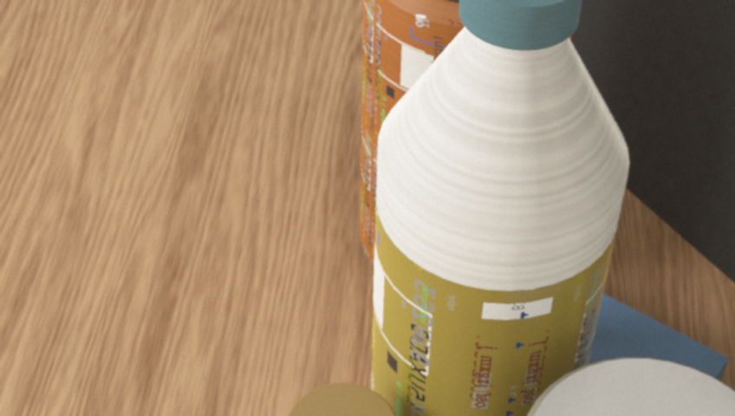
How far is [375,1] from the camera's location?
0.425 meters

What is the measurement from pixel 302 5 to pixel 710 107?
22.5 cm

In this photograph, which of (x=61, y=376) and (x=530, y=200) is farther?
(x=61, y=376)

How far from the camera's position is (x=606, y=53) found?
0.525 m

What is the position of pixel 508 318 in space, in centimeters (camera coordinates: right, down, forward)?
(3.8, 3.0, 36.2)

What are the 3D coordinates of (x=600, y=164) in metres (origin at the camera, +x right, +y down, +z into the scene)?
(0.060, -0.011, 0.346)

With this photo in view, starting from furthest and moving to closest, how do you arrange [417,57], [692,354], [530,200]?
[692,354], [417,57], [530,200]

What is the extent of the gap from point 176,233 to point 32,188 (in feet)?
0.217

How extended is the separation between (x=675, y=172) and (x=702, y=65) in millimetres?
53

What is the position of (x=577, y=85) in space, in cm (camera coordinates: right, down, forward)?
(5.3, -3.1, 33.8)

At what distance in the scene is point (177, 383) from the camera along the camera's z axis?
0.476 metres

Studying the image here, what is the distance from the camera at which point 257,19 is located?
0.627 meters

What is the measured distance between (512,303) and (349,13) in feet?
0.990

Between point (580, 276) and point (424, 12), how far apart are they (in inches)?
4.01

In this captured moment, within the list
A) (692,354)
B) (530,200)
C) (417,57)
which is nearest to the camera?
(530,200)

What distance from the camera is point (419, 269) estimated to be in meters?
0.361

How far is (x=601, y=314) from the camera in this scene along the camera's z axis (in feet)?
1.571

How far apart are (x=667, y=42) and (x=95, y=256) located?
233 millimetres

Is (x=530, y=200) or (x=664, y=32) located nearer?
(x=530, y=200)

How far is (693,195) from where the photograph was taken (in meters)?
0.513

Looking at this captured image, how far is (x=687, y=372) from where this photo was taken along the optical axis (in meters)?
0.359

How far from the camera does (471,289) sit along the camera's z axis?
355mm

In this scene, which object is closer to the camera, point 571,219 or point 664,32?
point 571,219
